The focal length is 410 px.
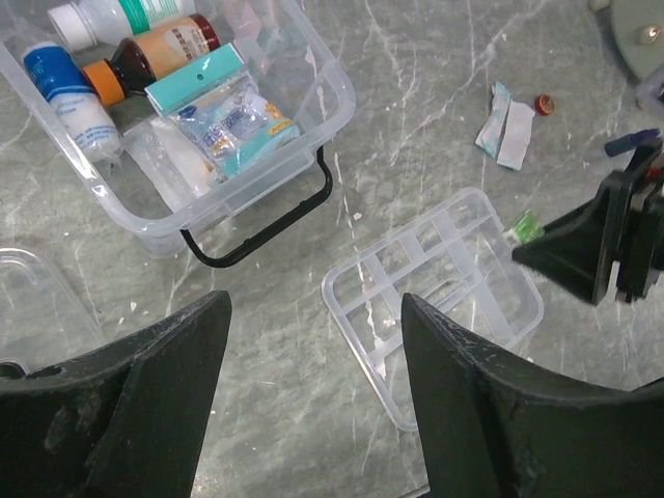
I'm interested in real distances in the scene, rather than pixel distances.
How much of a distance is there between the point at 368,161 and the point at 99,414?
1.177 feet

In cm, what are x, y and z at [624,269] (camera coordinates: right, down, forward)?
(20.4, 1.2, 28.0)

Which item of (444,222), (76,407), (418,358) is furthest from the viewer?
(444,222)

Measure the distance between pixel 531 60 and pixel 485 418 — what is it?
1.834ft

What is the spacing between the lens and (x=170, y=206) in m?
0.326

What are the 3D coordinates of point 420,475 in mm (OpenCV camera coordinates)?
(82, 204, 367)

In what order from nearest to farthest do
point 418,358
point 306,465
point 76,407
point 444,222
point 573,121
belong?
point 76,407 → point 418,358 → point 306,465 → point 444,222 → point 573,121

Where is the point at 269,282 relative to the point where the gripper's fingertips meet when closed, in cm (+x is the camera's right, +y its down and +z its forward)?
(-5.3, 0.7, 19.6)

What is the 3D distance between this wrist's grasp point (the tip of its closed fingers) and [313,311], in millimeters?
209

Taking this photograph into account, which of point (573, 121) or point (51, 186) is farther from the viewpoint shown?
point (573, 121)

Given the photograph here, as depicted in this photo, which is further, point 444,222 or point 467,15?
point 467,15

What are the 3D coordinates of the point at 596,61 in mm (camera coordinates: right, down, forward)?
(363, -260, 549)

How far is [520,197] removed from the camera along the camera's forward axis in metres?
0.460

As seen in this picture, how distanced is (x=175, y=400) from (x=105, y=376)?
0.031 meters

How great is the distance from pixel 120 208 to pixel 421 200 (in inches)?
11.40

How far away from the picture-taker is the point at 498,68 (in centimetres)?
48.1

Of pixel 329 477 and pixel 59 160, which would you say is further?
pixel 329 477

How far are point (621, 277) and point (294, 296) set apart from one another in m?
0.247

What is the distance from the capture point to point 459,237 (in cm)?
42.1

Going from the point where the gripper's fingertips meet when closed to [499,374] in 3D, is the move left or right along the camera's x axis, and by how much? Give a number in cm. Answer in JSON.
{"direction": "right", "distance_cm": 3.0}

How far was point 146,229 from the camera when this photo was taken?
0.672 ft

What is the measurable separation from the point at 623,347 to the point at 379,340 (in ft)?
1.071

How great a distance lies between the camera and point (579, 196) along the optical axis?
0.496 meters

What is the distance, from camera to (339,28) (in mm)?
410

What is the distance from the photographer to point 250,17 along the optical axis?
30.0 centimetres

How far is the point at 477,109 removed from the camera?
0.459m

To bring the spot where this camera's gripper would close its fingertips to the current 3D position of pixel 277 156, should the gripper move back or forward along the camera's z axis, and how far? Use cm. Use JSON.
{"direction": "forward", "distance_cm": 8.4}
